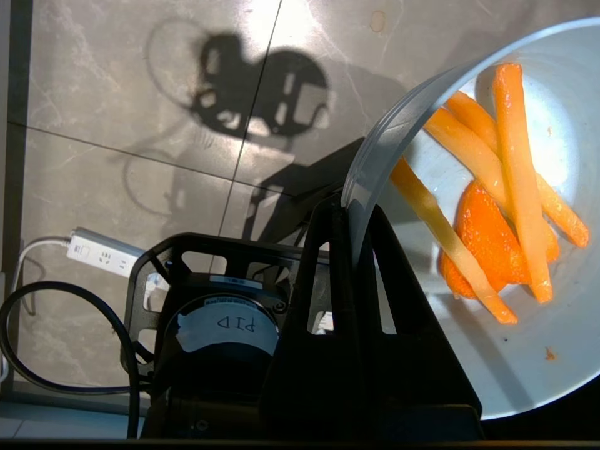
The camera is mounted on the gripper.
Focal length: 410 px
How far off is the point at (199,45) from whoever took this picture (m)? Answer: 0.706 metres
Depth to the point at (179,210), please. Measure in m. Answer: 0.829 metres
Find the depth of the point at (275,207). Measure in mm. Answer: 849 millimetres
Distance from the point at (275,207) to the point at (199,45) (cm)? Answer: 33.1 centimetres
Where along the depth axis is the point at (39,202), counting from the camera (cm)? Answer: 79.2 centimetres
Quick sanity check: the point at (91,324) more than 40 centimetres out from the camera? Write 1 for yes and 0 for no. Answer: 1
